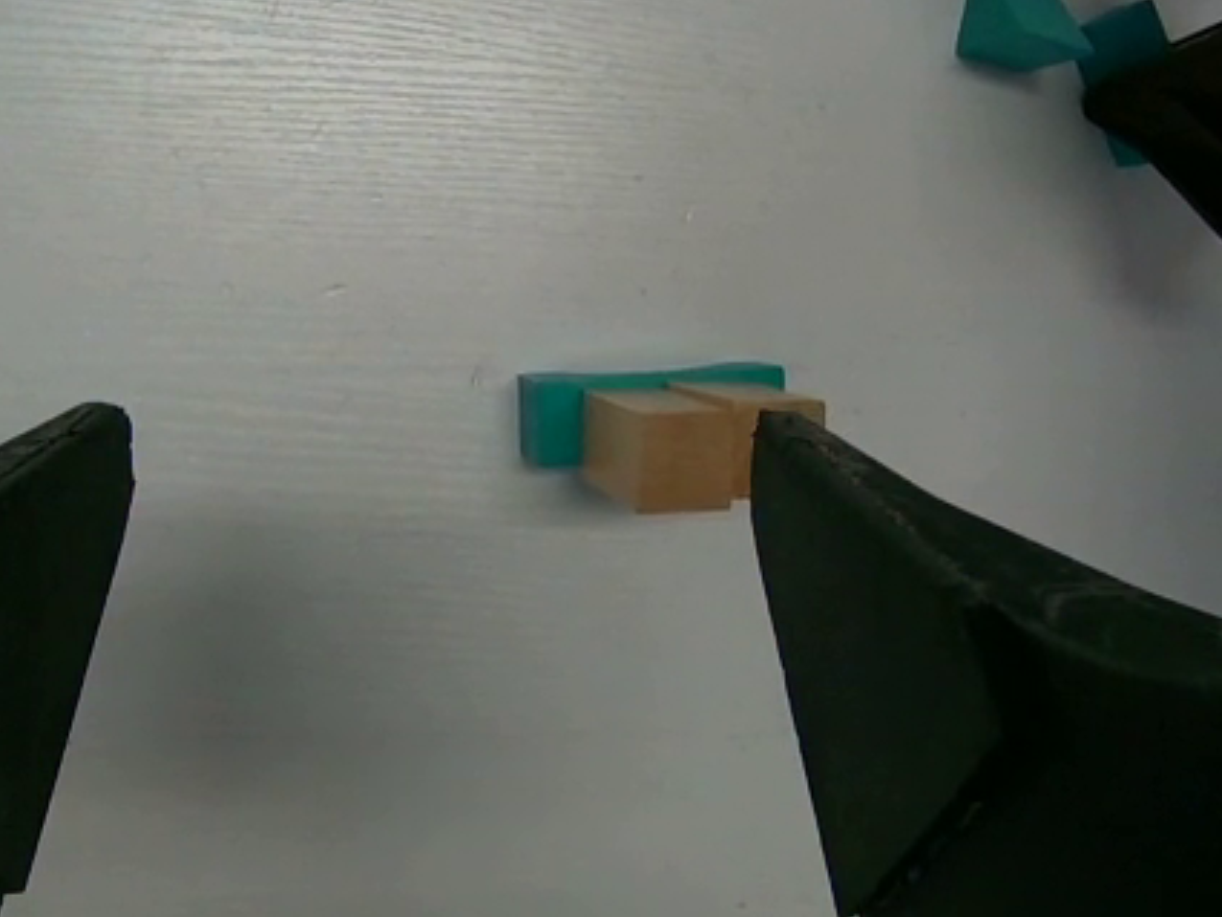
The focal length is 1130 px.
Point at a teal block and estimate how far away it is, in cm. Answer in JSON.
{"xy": [1019, 24], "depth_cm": 33.6}
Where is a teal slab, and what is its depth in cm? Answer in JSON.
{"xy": [550, 398], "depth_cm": 31.9}
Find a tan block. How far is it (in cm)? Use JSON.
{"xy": [659, 447], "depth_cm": 27.1}
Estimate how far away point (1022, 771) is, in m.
0.075
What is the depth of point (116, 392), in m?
0.319
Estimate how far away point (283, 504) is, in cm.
32.9
